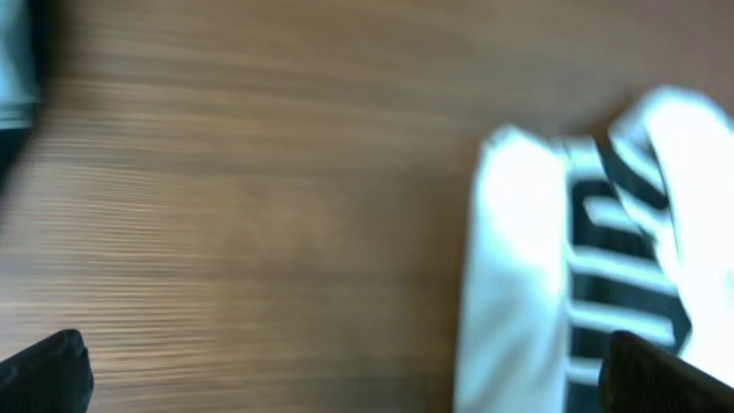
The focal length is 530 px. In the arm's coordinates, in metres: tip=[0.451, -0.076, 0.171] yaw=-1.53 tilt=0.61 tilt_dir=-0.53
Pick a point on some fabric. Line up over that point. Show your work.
Fabric: at (612, 247)
Where the gripper would land: (219, 251)
Error right in the picture ≈ 0.216 m
Error up in the picture ≈ 0.000 m
Picture right, in the arm's axes = (cos(yaw), sin(yaw)) = (cos(-1.53), sin(-1.53)) = (0.041, -0.999)
Picture up, in the arm's axes = (-sin(yaw), cos(yaw)) = (0.999, 0.041)
Move = error right × picture right + error up × picture up = 0.216 × (0.041, -0.999) + 0.000 × (0.999, 0.041) = (0.009, -0.216) m
Target = tip + move = (0.451, -0.076) + (0.009, -0.216) = (0.460, -0.292) m
Length of the move = √(0.009² + (-0.216)²) = 0.216 m
Lined up to begin with (within 0.02 m)? 0.216 ≥ 0.02, so no
